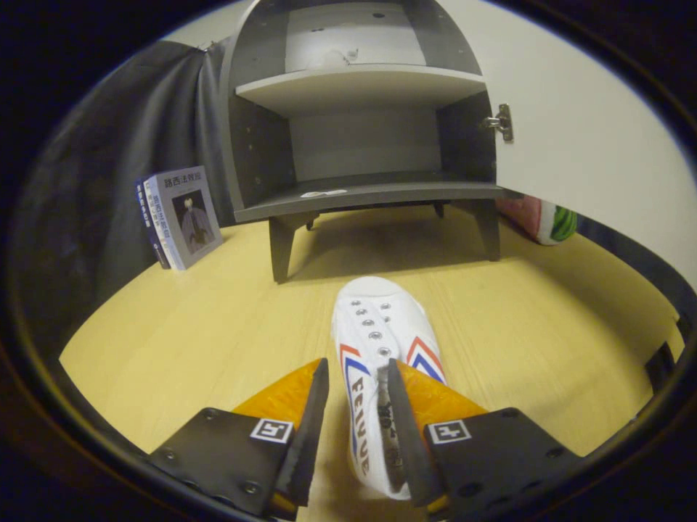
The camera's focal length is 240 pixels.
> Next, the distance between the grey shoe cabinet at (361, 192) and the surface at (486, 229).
Around 19.6 centimetres.
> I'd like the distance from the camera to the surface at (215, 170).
Around 71.5 centimetres.
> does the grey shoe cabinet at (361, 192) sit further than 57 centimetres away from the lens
No.
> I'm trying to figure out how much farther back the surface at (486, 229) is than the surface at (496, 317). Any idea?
Around 9.3 centimetres.
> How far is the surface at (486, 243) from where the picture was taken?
Around 31.2 centimetres.
